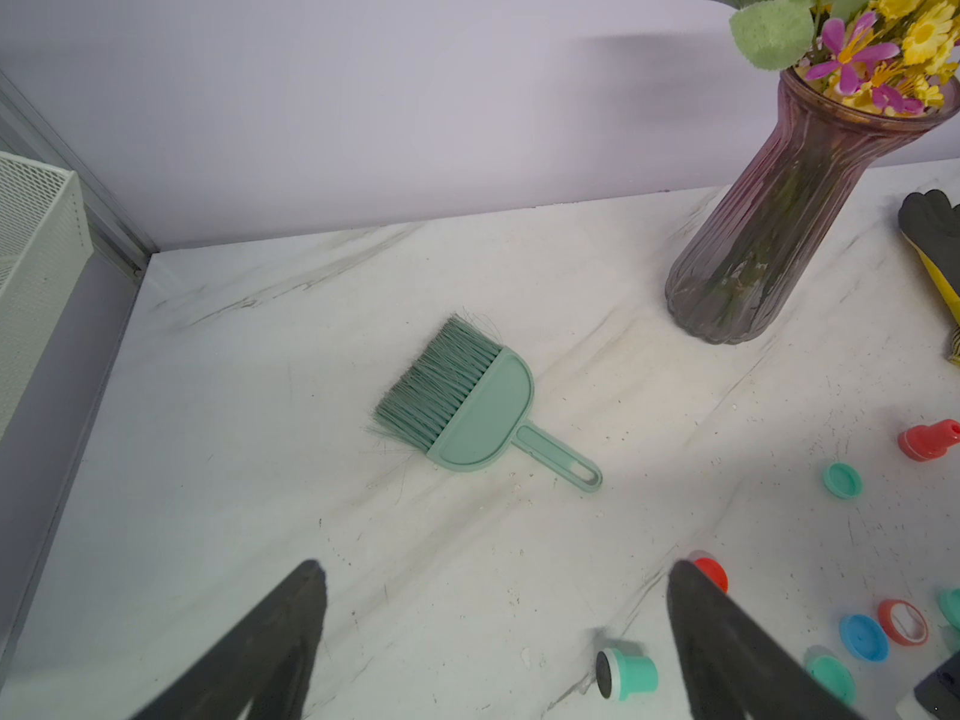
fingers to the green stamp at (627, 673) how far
22.2 cm away.
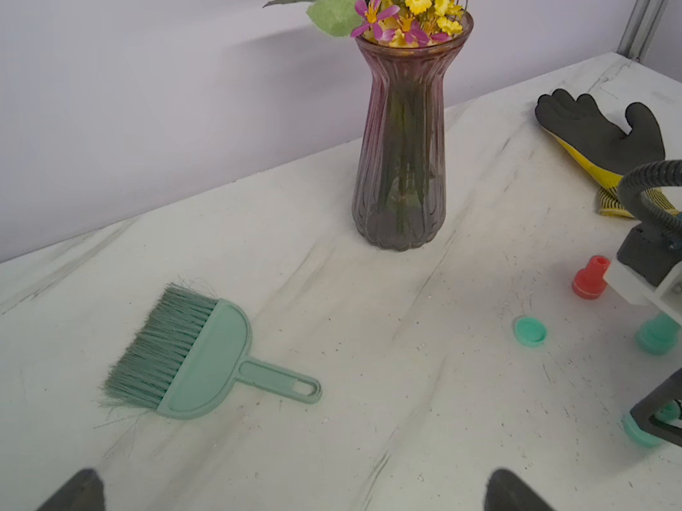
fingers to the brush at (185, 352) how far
34.4 cm away.
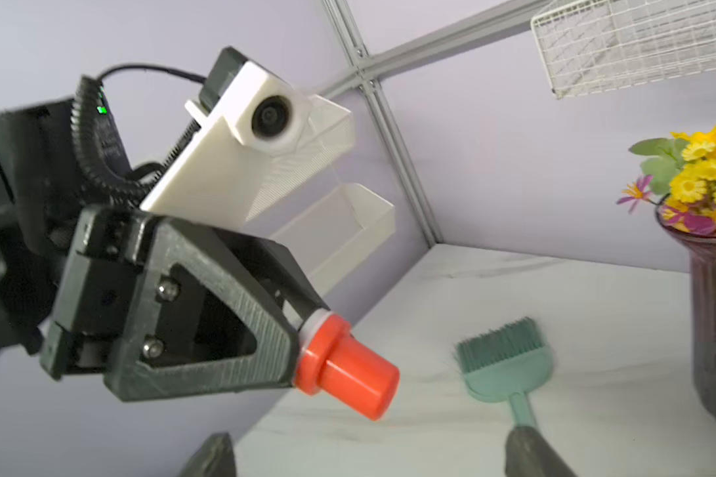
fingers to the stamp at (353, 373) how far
4.6 cm away.
